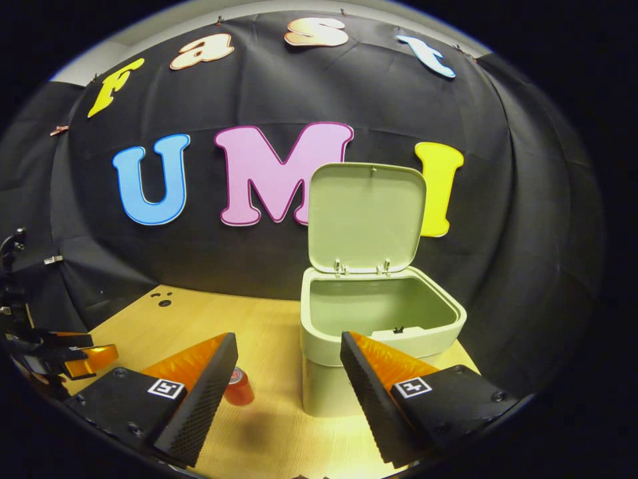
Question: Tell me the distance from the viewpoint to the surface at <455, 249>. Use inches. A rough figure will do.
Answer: 23in

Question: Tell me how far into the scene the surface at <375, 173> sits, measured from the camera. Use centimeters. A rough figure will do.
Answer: 29cm

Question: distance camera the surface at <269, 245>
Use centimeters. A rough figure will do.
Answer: 58cm

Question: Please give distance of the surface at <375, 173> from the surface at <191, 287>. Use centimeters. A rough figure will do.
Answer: 74cm

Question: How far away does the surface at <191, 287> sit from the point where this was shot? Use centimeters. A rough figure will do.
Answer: 67cm

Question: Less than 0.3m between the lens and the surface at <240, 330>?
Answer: Nope

